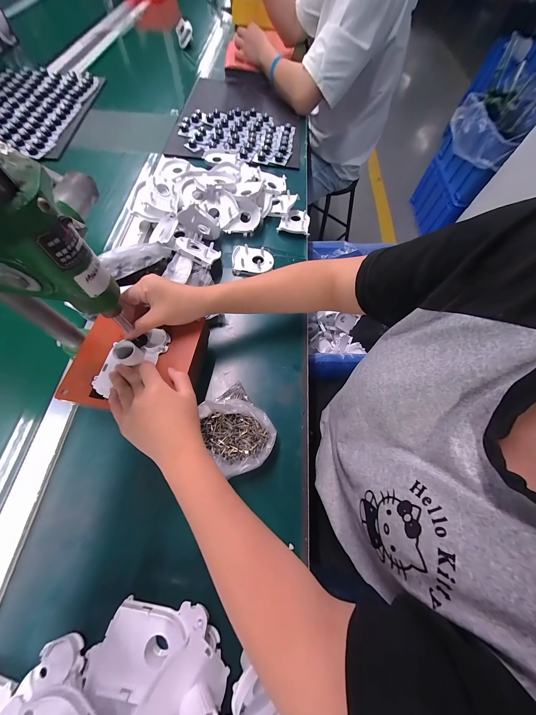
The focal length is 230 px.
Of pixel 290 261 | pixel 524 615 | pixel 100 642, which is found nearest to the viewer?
pixel 524 615

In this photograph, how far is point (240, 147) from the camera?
0.626 meters

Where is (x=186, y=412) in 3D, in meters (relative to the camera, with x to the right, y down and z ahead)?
(-0.090, 0.060, 0.258)

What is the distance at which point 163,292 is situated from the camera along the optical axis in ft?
0.943

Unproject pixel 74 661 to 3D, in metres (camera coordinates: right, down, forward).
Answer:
(-0.191, 0.299, 0.229)

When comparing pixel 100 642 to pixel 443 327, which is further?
pixel 100 642

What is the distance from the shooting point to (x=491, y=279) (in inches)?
7.39

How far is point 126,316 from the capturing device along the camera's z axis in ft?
0.948

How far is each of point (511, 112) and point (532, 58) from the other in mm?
227

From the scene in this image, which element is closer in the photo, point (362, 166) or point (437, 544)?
point (437, 544)

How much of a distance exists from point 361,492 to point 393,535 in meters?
0.051

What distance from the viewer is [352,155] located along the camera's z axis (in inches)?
36.90

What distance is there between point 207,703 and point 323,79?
117.1cm

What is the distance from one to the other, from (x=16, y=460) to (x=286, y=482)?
372 mm

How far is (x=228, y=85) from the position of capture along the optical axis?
803 millimetres

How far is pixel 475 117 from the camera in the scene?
101.1cm

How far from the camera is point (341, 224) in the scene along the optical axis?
4.690 ft

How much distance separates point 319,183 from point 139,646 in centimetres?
129.1

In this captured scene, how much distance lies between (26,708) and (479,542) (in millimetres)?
394

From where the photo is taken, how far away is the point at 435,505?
19.5 cm

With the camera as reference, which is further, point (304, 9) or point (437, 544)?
point (304, 9)

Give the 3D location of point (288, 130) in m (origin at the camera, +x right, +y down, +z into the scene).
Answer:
(0.057, -0.646, 0.663)

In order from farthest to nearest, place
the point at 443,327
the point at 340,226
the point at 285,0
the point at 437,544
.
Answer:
1. the point at 340,226
2. the point at 285,0
3. the point at 443,327
4. the point at 437,544
